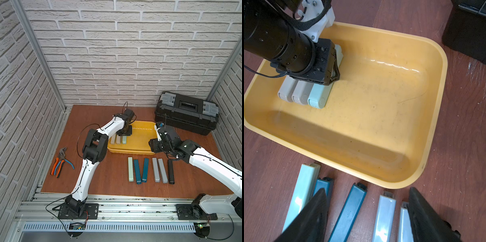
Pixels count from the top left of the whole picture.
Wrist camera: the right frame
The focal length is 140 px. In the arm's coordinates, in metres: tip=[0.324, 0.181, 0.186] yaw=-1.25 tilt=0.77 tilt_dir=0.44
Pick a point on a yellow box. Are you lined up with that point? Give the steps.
Yellow box: pixel (441, 84)
Where the gripper would land if lowered vertically: (378, 180)
Gap right in the picture ≈ 0.103 m
Gap up in the picture ≈ 0.136 m
Picture right, in the arm's axes = (cos(yaw), sin(yaw)) = (cos(-1.25), sin(-1.25)) = (0.315, -0.949)
Picture up, in the arm's axes = (-sin(yaw), cos(yaw)) = (0.949, 0.315)
Move = gap right * picture right + gap up * picture up = 0.103 * (0.315, -0.949) + 0.136 * (0.949, 0.315) = (0.162, -0.055) m
Goal = tip + move = (0.324, 0.181) + (0.162, -0.055) = (0.486, 0.126) m
Distance to move = sqrt(0.162^2 + (-0.055)^2) = 0.171 m
Lined up (within 0.02 m)? 0.171 >= 0.02, so no
